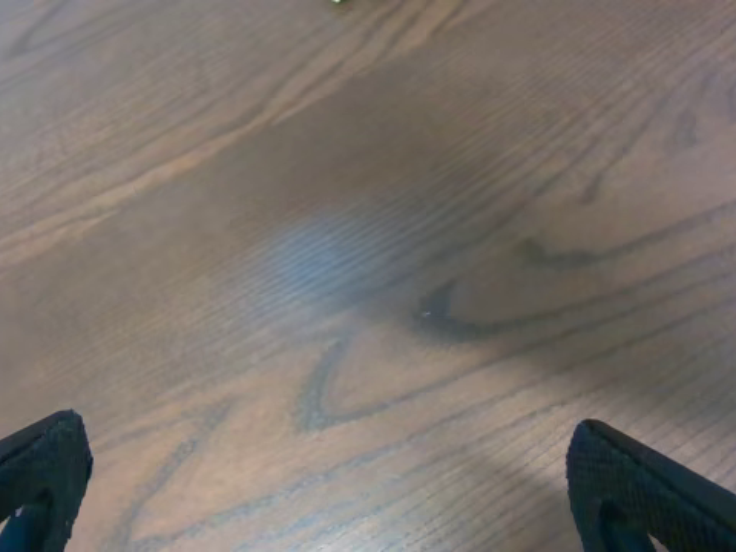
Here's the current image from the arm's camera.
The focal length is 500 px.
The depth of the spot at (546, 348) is 30 centimeters.
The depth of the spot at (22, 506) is 7 centimeters.
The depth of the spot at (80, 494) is 9 centimeters.
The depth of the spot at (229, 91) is 40 centimeters.
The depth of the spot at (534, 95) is 36 centimeters.
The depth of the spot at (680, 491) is 7 centimeters.
